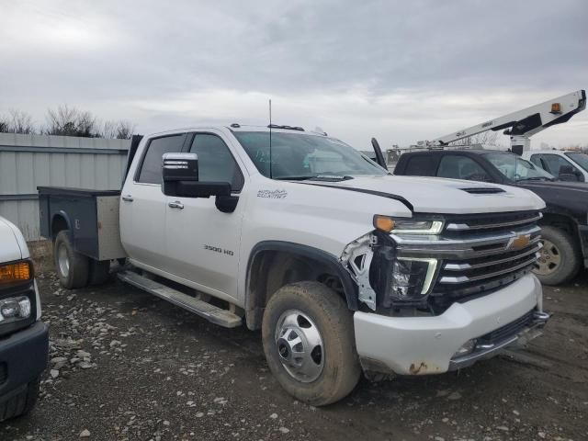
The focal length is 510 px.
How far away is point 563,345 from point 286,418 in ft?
9.21

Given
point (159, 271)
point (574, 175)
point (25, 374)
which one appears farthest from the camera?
point (574, 175)

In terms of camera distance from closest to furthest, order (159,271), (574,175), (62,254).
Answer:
(159,271) → (62,254) → (574,175)

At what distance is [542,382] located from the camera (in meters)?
3.80

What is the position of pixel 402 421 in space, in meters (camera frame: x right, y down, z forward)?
(0.71, 1.30, 3.28)

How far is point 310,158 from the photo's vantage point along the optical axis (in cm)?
438

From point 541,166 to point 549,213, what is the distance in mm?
3873

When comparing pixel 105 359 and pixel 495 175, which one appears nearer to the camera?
pixel 105 359

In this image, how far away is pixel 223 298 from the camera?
4191 mm

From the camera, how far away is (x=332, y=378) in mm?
3164

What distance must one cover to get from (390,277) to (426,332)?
0.36 metres

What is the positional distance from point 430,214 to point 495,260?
67cm

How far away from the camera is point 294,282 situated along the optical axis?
377 cm

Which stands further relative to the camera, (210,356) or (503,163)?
(503,163)

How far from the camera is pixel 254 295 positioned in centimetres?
386

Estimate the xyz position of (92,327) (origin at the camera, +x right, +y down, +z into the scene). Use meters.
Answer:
(-2.04, 1.08, 5.11)

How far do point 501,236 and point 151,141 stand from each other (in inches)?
149

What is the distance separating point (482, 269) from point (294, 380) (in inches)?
57.1

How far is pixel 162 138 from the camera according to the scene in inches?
209

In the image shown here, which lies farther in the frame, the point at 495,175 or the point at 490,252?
the point at 495,175

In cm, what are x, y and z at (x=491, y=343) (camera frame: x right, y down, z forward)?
(120, 75, 308)

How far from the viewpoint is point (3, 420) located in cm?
307

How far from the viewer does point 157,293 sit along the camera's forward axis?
4.84 meters
